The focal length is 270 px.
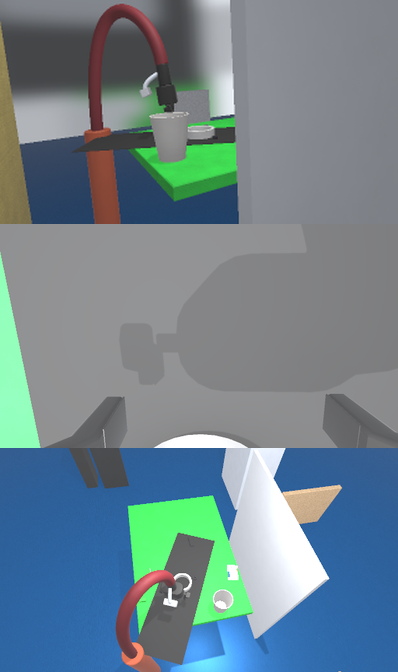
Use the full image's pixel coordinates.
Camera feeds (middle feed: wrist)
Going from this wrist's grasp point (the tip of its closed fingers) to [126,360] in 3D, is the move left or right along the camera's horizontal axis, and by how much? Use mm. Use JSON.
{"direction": "left", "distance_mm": 52}

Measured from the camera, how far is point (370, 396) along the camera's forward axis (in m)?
0.15

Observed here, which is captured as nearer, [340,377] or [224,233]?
[224,233]

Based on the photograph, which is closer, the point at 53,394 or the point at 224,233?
the point at 224,233

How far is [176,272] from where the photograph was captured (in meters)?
0.13

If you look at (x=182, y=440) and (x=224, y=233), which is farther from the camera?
(x=182, y=440)

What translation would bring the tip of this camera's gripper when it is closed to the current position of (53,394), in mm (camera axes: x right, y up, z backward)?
(-96, -1, -38)

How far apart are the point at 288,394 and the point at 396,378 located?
2.26 inches

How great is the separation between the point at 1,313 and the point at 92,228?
70 mm

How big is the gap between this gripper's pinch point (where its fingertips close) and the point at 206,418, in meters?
0.04

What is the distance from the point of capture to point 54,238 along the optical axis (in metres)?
0.13

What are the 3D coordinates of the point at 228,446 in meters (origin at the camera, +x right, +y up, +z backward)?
(0.017, -0.064, -0.153)

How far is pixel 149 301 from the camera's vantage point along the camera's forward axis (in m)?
0.14

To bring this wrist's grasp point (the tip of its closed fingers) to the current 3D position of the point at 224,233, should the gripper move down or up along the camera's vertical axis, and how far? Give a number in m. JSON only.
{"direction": "up", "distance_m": 0.082}

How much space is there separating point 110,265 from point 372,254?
0.410ft

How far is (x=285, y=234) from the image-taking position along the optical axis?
0.12 metres

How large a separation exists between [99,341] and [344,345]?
13.0 cm

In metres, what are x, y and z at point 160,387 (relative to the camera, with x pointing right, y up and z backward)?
(-0.022, -0.029, -0.151)

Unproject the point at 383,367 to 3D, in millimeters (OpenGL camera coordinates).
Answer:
(98, -16, -142)

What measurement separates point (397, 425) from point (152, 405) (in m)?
0.14

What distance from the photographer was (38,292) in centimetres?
13.6

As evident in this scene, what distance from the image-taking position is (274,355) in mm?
142

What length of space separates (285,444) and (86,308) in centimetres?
13.8

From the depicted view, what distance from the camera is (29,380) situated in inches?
6.01

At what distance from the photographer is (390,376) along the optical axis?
0.14 m
